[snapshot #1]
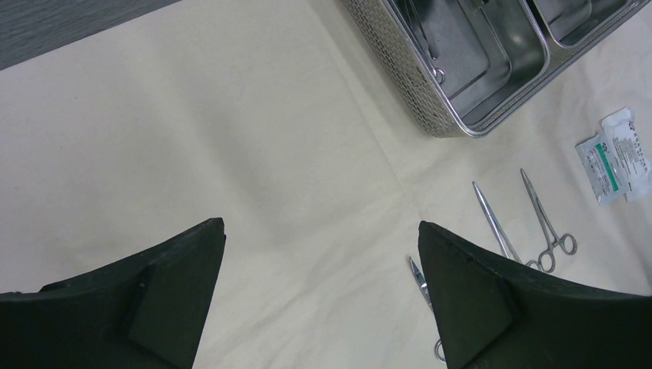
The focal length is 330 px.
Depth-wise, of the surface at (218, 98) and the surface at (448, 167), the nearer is the surface at (218, 98).
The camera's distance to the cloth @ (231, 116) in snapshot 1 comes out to 31.3 centimeters.
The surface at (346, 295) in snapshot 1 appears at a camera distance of 34.5 centimeters.
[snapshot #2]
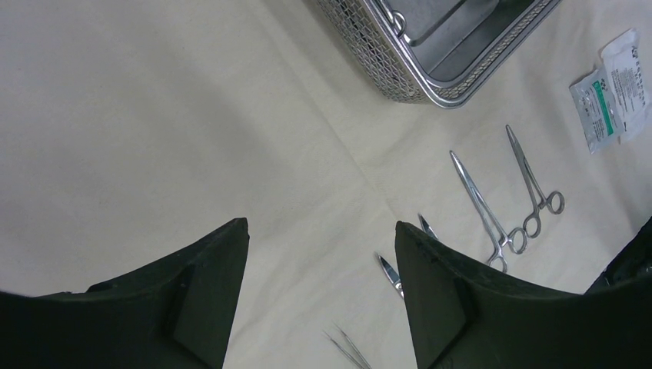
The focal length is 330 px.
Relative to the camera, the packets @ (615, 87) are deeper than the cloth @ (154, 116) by 16.5 centimeters.
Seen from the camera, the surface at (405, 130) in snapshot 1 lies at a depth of 36.7 centimeters.
